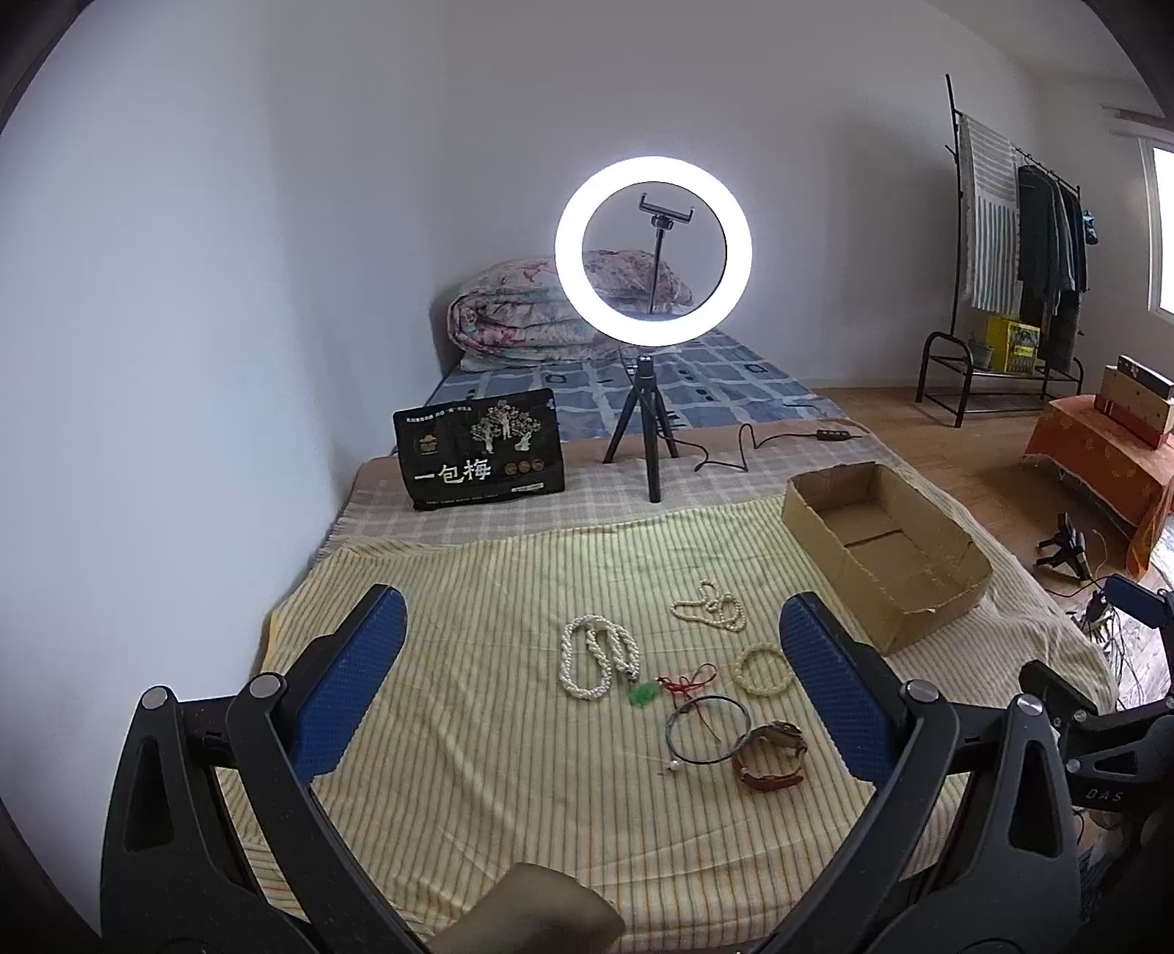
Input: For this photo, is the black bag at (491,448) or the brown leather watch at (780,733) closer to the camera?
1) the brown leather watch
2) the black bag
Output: 1)
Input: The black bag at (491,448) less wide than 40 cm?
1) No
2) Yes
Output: 2)
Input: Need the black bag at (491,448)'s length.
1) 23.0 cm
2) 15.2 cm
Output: 1)
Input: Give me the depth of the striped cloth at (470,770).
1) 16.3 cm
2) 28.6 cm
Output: 2)
